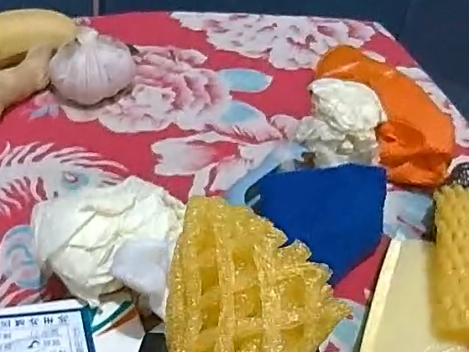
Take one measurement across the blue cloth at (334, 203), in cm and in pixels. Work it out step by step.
Actual size ≈ 5.5 cm
Opposite edges: (299, 169), (378, 245)
Size in pixels = √((378 - 299)² + (245 - 169)²) = 110 px
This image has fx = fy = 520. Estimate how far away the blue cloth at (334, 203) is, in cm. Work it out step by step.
Depth = focal length · actual size / size in pixels = 520 · 5.5 / 110 = 26.0 cm
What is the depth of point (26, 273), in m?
0.227
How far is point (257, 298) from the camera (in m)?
0.102
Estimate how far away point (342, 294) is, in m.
0.245
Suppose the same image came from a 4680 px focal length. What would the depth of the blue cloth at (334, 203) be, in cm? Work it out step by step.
Depth = focal length · actual size / size in pixels = 4680 · 5.5 / 110 = 234.0 cm
